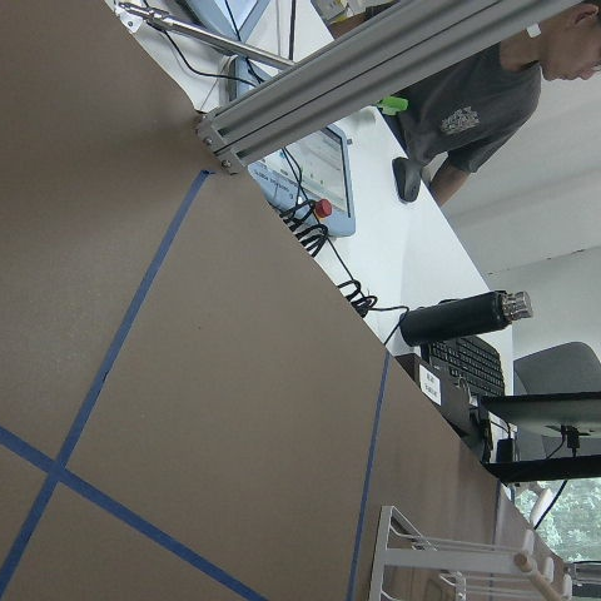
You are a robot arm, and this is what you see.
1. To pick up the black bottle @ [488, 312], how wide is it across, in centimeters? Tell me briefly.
7 centimetres
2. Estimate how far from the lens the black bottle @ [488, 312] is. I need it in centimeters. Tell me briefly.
103 centimetres, roughly.
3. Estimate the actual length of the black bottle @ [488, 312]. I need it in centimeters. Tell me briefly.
23 centimetres end to end.
